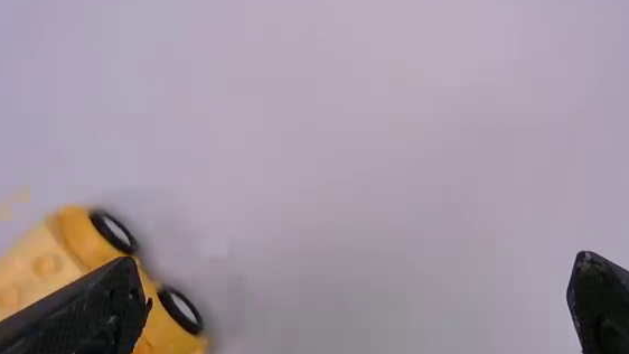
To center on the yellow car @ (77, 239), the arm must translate left.
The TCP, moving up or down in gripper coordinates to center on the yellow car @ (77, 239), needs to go 53mm down.
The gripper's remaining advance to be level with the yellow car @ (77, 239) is 71mm.
